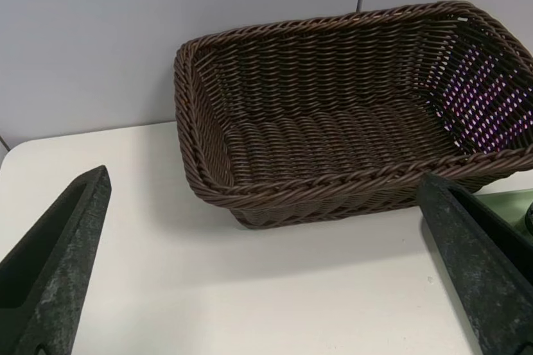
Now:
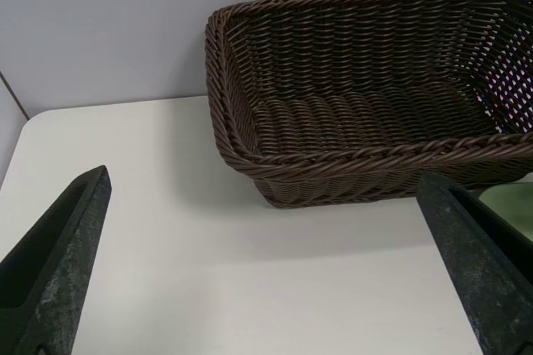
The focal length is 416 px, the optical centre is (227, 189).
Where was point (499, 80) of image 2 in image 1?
[455, 97]
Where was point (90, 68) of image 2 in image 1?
[66, 100]
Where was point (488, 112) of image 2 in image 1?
[447, 127]
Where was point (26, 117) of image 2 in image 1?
[6, 148]
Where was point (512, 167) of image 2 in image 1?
[466, 183]
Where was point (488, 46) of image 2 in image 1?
[443, 66]
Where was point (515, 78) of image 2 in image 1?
[468, 96]
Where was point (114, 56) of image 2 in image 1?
[89, 88]
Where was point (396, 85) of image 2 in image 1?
[361, 104]
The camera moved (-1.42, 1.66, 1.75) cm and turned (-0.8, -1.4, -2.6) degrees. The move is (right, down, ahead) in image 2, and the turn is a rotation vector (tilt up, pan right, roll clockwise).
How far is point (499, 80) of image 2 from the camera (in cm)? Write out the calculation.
In image 1: (455, 97)
Lens distortion: small
With the camera's turn undone = (455, 97) rotated by (0.8, 1.4, 2.6) degrees = (473, 100)
Disparity in x = 473 - 499 = -26 px
Pixels from centre = 473 - 227 = 246 px
Depth = (focal length * move right - pixels from centre * move ahead) / disparity = (416 * (-1.42) - 246 * 1.75) / (-26) = (-590.72 - 430.5) / (-26) = -1021.22 / (-26) = 39.3 cm
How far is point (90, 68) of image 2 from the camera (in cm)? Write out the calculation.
In image 1: (66, 100)
Lens distortion: small
With the camera's turn undone = (66, 100) rotated by (0.8, 1.4, 2.6) degrees = (81, 88)
Disparity in y = 88 - 68 = 20 px
Pixels from centre = 88 - 189 = -101 px
Depth = (focal length * move down - pixels from centre * move ahead) / disparity = (416 * 1.66 - (-101) * 1.75) / 20 = (690.56 - (-176.75)) / 20 = 867.31 / 20 = 43.4 cm
